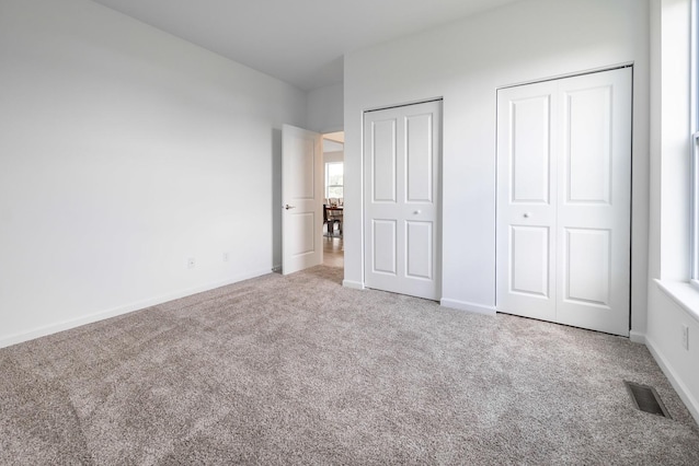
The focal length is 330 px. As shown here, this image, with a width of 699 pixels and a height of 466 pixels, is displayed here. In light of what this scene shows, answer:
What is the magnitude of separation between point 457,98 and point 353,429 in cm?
275

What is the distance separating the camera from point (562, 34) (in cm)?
251

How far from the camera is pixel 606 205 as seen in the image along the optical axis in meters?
2.44

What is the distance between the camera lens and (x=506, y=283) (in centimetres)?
288

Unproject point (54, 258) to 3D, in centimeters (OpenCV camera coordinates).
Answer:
(-228, 20, 254)

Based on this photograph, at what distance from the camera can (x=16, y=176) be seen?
2349 mm

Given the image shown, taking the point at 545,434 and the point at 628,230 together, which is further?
the point at 628,230

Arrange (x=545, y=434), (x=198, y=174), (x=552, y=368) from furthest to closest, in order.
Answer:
(x=198, y=174), (x=552, y=368), (x=545, y=434)

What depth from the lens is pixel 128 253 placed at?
3.00m

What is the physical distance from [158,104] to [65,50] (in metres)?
0.75

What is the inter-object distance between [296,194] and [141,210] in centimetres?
193

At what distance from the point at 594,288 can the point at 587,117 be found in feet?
4.24

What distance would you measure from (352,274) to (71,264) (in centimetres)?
255

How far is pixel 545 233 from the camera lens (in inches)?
105

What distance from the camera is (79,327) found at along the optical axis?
2648 mm

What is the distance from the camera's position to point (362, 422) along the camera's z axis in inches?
58.9

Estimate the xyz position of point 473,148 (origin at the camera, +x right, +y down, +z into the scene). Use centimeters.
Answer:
(110, -75, 291)

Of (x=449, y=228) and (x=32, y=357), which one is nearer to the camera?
(x=32, y=357)

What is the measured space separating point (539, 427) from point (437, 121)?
8.40 ft

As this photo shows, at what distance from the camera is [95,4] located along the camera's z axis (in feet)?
8.93

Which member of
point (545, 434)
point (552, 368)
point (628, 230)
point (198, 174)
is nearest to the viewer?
point (545, 434)

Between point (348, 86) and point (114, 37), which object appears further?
point (348, 86)

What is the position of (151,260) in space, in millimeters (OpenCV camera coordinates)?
(-1915, 270, 3192)
